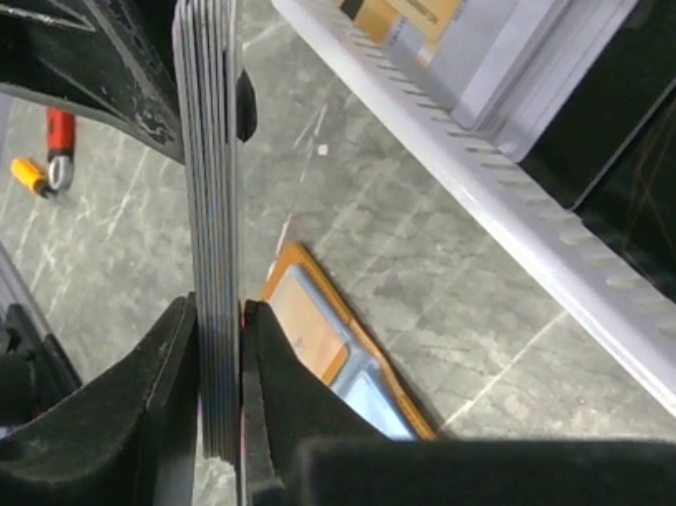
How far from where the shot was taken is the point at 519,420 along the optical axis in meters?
0.268

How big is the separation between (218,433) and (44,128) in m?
0.607

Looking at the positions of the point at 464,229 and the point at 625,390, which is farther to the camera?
the point at 464,229

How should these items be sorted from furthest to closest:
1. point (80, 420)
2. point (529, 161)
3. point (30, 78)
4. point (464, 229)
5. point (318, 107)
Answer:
point (318, 107)
point (464, 229)
point (529, 161)
point (30, 78)
point (80, 420)

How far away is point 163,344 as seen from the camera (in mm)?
111

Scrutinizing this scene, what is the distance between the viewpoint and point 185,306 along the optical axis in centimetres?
13.4

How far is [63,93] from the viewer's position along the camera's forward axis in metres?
0.174

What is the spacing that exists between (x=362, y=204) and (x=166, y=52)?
0.599 feet

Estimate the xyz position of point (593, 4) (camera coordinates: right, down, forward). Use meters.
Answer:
(0.081, -0.080, 0.239)

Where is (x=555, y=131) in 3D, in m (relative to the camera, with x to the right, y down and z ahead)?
(0.071, -0.041, 0.248)

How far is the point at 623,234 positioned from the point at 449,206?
0.077 metres

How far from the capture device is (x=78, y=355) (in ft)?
1.841

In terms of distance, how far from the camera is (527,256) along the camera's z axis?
21.9 centimetres

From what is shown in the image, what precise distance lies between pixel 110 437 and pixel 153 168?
16.78 inches

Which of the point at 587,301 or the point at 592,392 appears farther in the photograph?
the point at 592,392

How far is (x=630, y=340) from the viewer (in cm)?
19.7

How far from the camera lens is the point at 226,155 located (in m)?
0.118

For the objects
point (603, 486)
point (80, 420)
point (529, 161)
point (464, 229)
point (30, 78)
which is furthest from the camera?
point (464, 229)

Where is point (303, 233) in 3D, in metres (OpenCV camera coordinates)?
(-0.019, -0.010, 0.362)

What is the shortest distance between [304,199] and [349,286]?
0.054 metres

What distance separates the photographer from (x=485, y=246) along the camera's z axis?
11.08 inches

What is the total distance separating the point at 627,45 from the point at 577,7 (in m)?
0.022

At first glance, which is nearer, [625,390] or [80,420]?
[80,420]
